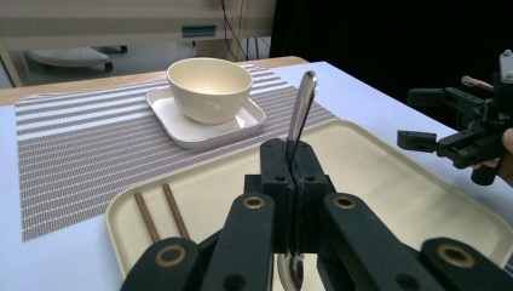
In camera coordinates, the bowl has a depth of 426 millimeters.
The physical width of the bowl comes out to 104 millimeters.
